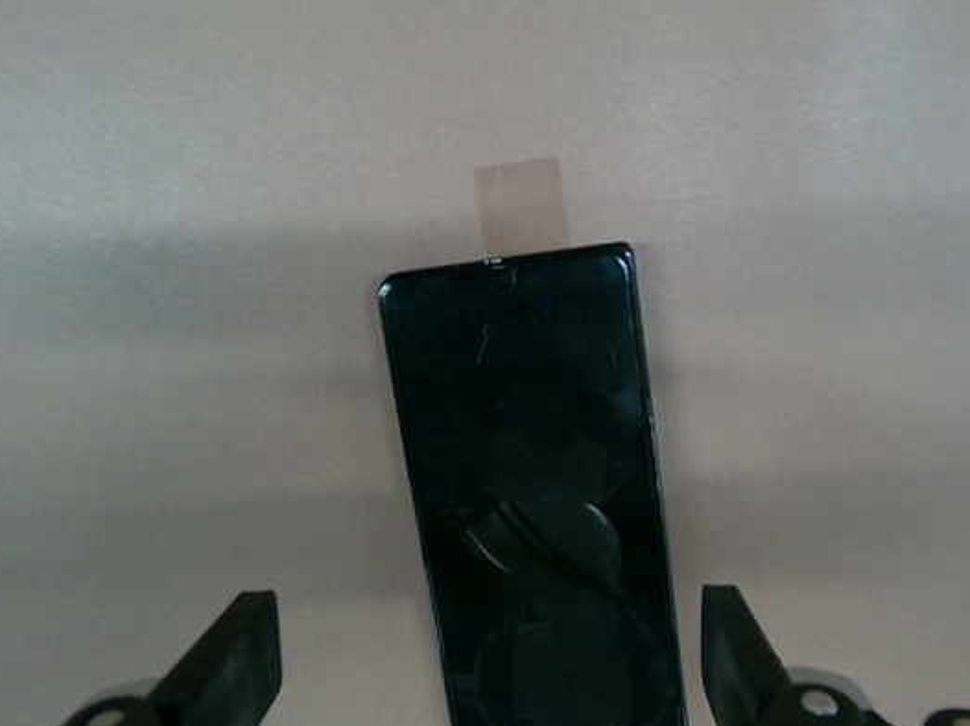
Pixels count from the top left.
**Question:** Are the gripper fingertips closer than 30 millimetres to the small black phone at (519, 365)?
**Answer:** no

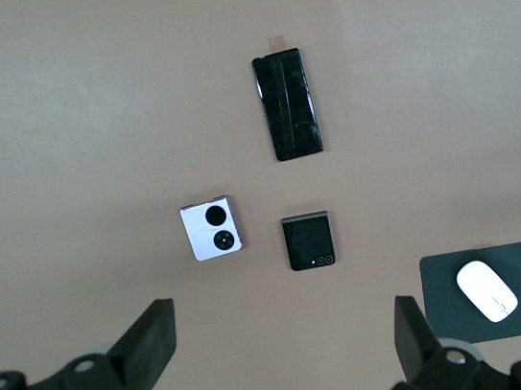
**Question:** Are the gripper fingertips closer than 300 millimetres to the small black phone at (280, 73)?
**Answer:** no

